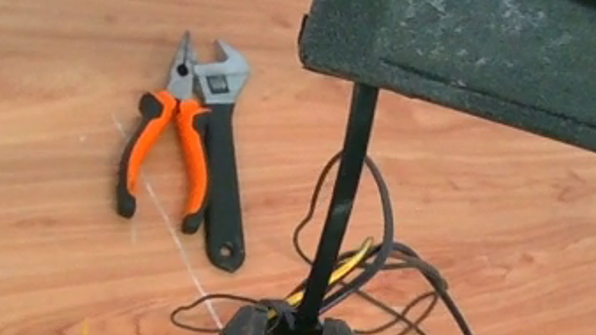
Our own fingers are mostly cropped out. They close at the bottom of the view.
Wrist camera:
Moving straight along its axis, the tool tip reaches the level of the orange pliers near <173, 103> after 27.4 cm.
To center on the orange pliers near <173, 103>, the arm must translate left.
